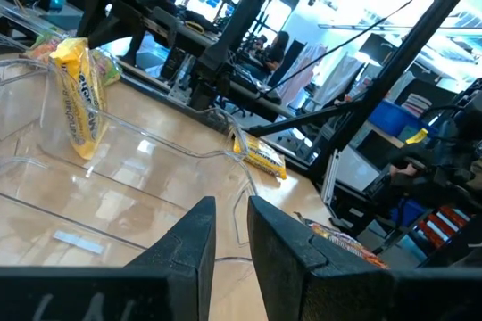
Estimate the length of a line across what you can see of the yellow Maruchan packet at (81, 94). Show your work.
Real size: about 14.2 cm
Edge pixels: (69, 38), (94, 153)
Apparent size = sqrt((94 - 69)^2 + (153 - 38)^2) = 118 px
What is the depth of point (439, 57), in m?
4.452
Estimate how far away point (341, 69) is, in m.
4.742
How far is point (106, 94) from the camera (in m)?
0.590
